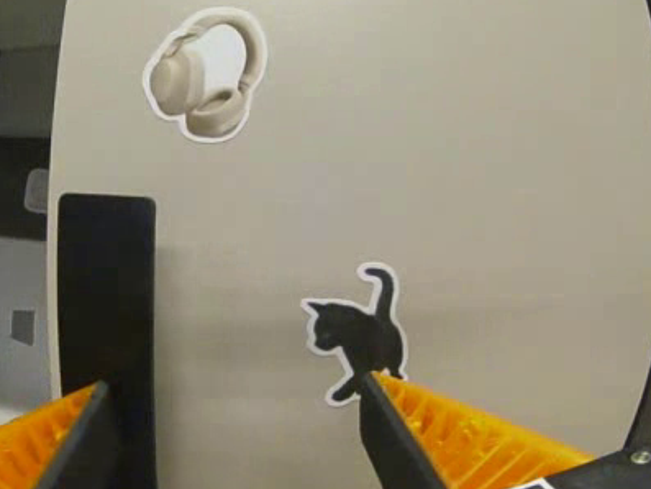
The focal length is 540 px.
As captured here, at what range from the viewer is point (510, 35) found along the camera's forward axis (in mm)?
176

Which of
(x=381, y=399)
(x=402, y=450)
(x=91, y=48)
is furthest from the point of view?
(x=91, y=48)

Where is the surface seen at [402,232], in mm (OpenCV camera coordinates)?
(27, -4, 182)

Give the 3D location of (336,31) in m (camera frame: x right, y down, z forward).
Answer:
(0.006, -0.086, 0.174)

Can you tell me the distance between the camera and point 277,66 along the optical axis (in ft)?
0.573

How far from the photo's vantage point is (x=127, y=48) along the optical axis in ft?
0.565

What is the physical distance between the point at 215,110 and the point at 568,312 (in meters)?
0.158

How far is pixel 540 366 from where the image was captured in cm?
18.8

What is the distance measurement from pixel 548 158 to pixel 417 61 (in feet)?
0.209

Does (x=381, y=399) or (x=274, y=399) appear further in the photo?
(x=274, y=399)

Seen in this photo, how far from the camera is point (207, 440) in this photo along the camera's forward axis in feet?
0.616

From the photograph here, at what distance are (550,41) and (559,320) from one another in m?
0.119

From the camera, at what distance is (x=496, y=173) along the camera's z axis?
7.10 inches

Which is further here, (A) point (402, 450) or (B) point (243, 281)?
(B) point (243, 281)

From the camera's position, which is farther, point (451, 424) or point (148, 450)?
point (148, 450)

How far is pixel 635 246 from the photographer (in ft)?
0.606

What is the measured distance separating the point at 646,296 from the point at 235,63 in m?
0.195

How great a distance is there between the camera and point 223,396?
0.186m

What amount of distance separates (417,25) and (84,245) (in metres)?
0.146

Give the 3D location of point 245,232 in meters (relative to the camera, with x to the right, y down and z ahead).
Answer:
(-0.028, -0.005, 0.180)

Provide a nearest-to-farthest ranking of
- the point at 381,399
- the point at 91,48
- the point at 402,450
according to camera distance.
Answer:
the point at 402,450
the point at 381,399
the point at 91,48

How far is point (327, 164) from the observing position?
0.179 m

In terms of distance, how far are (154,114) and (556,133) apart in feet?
0.492
